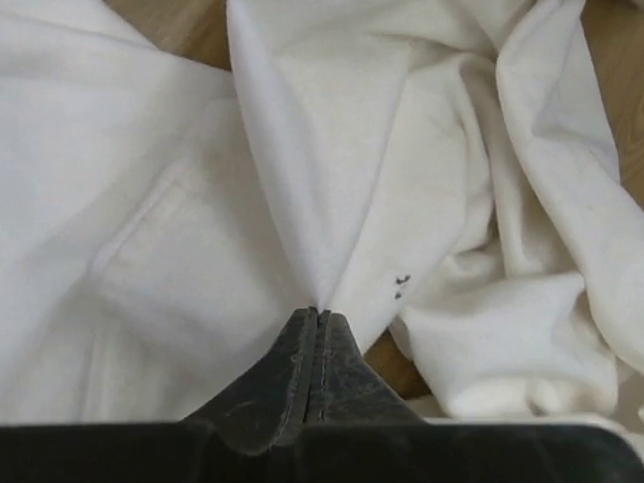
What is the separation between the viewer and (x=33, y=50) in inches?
6.68

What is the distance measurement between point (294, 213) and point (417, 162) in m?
0.068

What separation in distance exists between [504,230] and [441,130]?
0.154 feet

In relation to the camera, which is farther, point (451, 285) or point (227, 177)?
point (451, 285)

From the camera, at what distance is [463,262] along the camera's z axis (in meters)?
0.220

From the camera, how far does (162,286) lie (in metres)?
0.167

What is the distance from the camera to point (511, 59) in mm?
202

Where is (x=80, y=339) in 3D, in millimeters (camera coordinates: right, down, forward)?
(-74, 30, 172)

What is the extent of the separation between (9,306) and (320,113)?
0.110 meters

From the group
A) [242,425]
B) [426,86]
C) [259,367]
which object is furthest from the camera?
[426,86]

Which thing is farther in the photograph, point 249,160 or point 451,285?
point 451,285

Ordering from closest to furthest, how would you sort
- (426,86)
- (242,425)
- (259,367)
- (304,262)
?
(242,425), (259,367), (304,262), (426,86)

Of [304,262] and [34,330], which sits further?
[34,330]

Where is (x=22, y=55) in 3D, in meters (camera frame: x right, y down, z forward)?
(-0.088, -0.055, 0.169)

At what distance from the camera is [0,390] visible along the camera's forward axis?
0.167m

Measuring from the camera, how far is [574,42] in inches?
9.95

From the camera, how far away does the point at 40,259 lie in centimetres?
17.1

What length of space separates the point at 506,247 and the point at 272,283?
0.101 metres

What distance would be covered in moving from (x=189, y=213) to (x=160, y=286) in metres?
0.024

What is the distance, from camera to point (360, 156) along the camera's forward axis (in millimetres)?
174

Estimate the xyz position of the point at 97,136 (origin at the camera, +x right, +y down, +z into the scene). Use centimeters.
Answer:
(-7.1, -3.3, 18.0)

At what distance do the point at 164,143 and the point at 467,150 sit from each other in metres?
0.110

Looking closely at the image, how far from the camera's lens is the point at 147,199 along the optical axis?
0.573 feet
